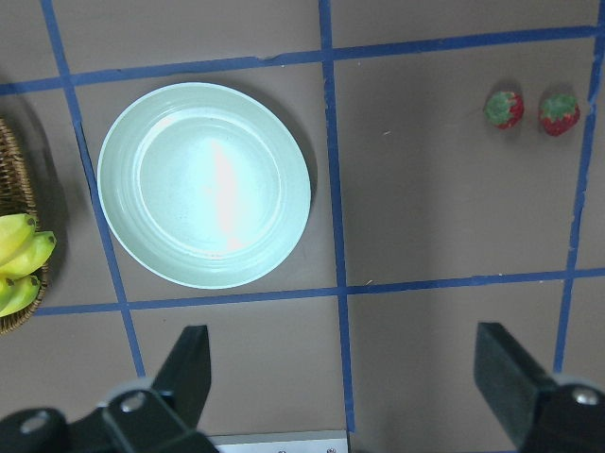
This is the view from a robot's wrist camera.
For the TCP to aim directly at the strawberry at (560, 110), the required in-plane correction is 19.7 centimeters right and 8.9 centimeters up.
In the gripper frame, the vertical correction needed to align with the mint-green plate at (204, 188) is 1.8 centimeters up.
The gripper's remaining advance to be level with the mint-green plate at (204, 188) is 27.5 centimeters.
The approach-axis offset between the TCP and the strawberry at (560, 110) is 24.7 centimeters.
The lateral move that lines the hand up with the mint-green plate at (204, 188) is 12.0 centimeters left.
